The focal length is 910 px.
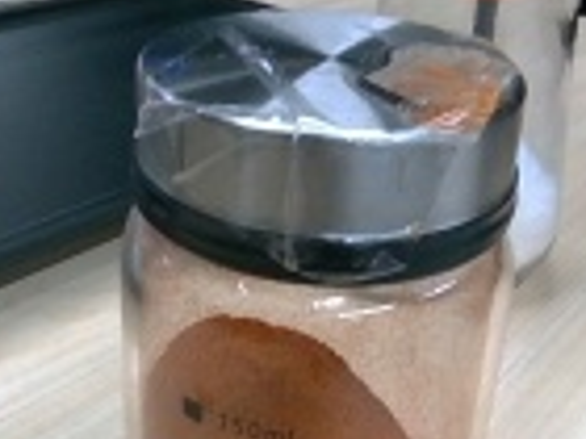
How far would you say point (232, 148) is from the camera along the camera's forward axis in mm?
113

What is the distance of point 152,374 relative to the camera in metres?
0.135

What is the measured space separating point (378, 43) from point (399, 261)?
3.8 centimetres

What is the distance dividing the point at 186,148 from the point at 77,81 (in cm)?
30.9

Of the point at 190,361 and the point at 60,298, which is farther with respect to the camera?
the point at 60,298

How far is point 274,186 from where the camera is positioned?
0.370 ft

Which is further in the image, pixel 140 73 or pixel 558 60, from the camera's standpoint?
pixel 558 60

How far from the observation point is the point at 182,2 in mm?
523

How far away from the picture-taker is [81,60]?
1.426 feet

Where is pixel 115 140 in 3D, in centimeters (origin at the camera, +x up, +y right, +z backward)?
(3.2, -7.0, -35.8)

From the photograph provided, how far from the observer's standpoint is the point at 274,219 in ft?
0.377

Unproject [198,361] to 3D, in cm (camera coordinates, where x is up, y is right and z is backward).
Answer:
(-1.9, -1.3, -12.7)

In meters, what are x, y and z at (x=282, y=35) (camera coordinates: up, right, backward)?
(0.029, -0.002, -0.139)

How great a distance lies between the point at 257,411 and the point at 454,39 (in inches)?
2.50

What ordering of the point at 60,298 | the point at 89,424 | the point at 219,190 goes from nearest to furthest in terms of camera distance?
the point at 219,190 < the point at 89,424 < the point at 60,298

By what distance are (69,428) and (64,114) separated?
184 mm

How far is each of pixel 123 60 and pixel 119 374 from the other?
0.230 metres

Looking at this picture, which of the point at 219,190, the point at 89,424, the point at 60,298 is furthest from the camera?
the point at 60,298

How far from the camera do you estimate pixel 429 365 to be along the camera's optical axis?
0.418ft

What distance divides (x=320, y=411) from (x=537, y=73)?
15.5 centimetres

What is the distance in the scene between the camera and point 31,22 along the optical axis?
0.483 m

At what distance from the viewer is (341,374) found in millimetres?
123

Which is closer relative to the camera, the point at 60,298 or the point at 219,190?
the point at 219,190
